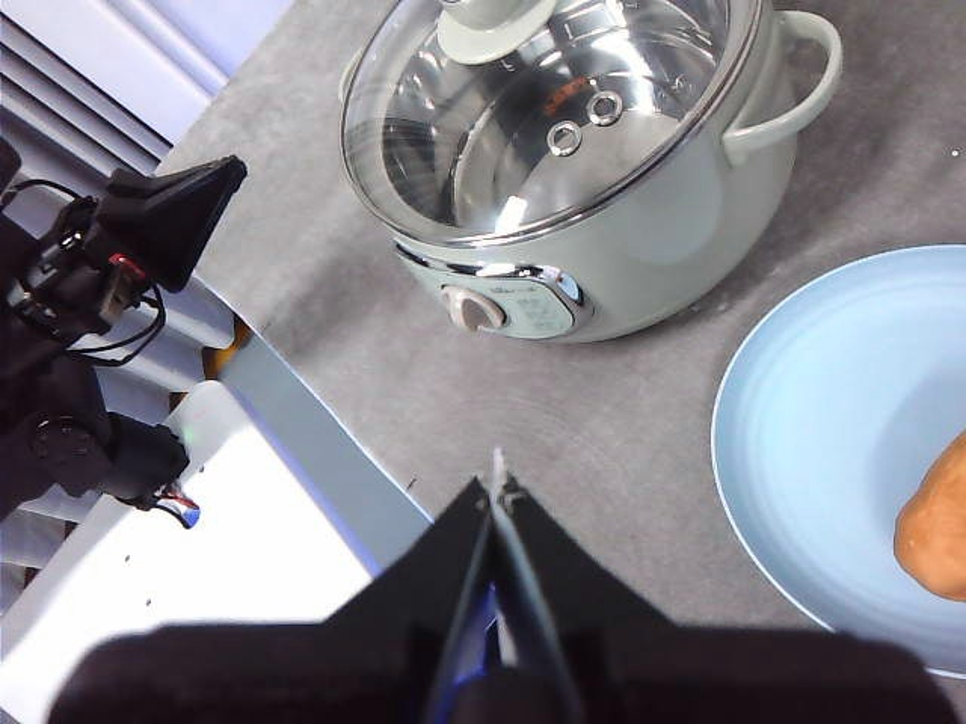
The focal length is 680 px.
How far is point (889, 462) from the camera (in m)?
0.33
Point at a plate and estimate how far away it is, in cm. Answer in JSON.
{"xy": [815, 438], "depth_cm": 34.5}
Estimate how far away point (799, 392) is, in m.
0.36
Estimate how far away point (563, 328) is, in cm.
37.0
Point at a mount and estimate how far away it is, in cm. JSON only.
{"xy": [150, 227], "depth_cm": 38.5}
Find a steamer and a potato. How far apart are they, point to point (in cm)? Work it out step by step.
Steamer: at (606, 258), depth ≈ 33.3 cm
Potato: at (936, 521), depth ≈ 27.0 cm
Offset in the image plane ≈ 16.5 cm
Depth offset = 33.3 − 27.0 = 6.3 cm
Distance = √(offset in the image plane² + depth offset²) = √(16.5² + 6.3²) = 17.7 cm
